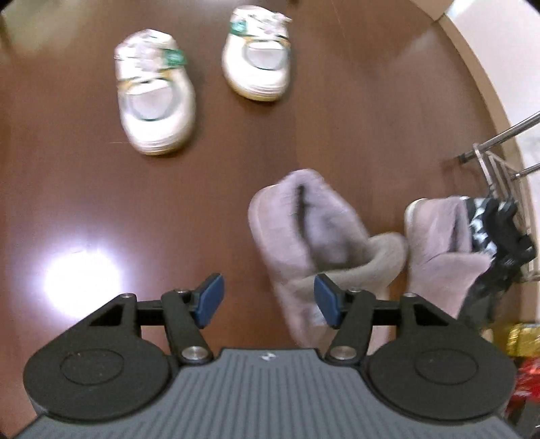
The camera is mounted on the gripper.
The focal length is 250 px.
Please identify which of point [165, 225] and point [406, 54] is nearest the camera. point [165, 225]
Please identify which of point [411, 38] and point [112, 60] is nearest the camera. point [112, 60]
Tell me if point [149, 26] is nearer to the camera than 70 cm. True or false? true
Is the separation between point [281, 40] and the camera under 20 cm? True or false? false
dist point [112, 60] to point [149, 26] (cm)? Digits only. 11.9
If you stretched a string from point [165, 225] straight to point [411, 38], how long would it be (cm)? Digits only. 92.6
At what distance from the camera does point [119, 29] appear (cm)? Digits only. 34.0
